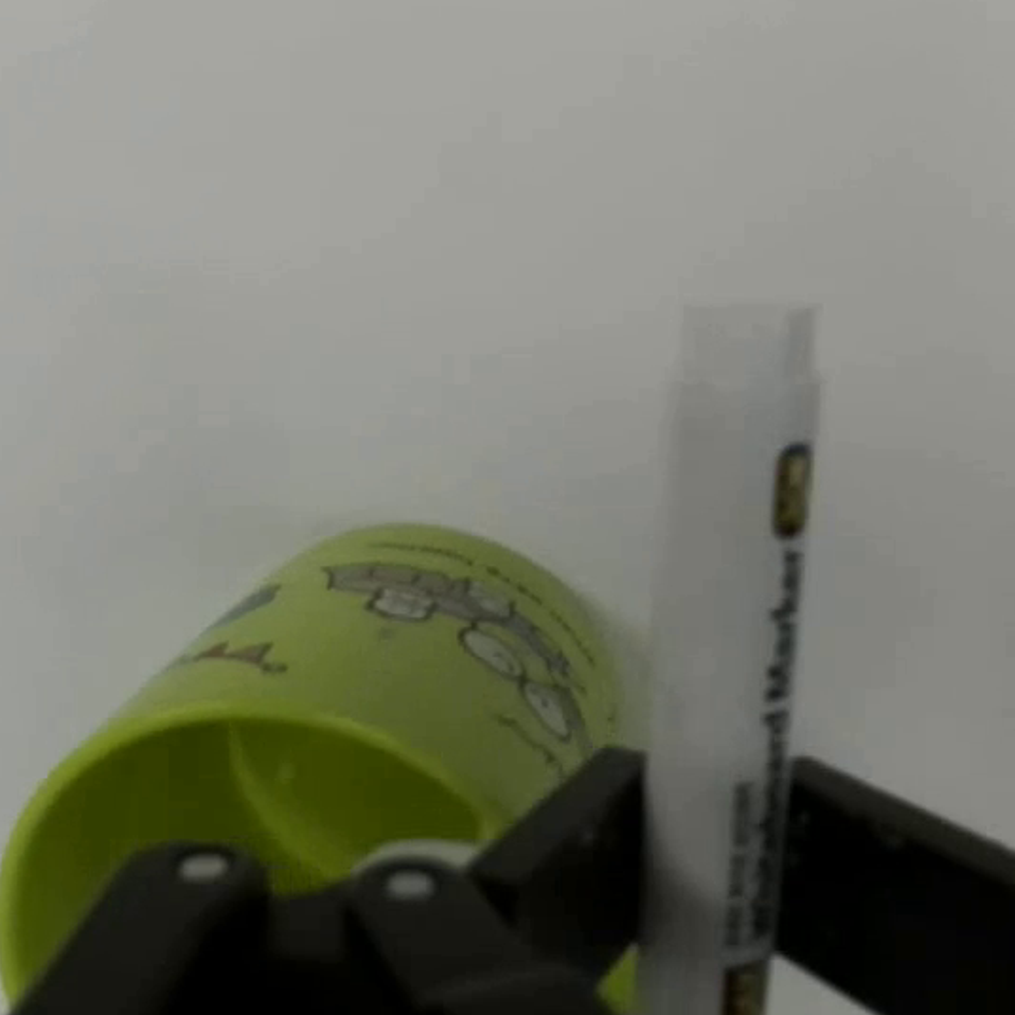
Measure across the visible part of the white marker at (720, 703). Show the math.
True size ≈ 1.4 cm
Opposite edges: (652, 699), (790, 709)
Size in pixels = √((790 − 652)² + (709 − 699)²) = 138 px
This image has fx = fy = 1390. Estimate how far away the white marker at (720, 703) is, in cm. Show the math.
Depth = focal length × true size / size in pixels = 1390 × 1.4 / 138 = 14.1 cm
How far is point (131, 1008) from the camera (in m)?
0.104
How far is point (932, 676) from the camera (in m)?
0.259
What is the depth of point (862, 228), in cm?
23.4
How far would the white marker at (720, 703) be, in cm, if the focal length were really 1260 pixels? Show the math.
Depth = focal length × true size / size in pixels = 1260 × 1.4 / 138 = 12.8 cm
